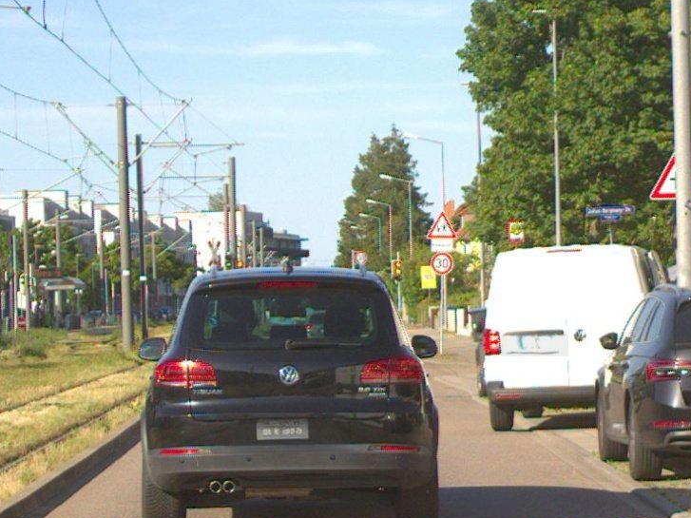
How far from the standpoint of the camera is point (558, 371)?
34.3 m

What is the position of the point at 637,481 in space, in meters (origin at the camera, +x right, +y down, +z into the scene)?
(2.25, 1.70, 25.10)

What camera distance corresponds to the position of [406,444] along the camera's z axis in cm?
1907

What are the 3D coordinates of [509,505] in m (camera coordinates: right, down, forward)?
(1.15, 1.70, 22.67)

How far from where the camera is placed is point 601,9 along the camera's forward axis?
260ft

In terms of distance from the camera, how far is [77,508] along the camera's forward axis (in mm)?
23037

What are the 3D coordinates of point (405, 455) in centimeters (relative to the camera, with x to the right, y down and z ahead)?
(34, 113, 1876)

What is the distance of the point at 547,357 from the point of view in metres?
34.3

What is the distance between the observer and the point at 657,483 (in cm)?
2447

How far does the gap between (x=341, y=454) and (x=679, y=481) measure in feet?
19.9

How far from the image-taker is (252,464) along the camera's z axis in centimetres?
1901

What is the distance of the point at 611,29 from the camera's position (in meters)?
80.1

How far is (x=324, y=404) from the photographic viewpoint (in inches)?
748
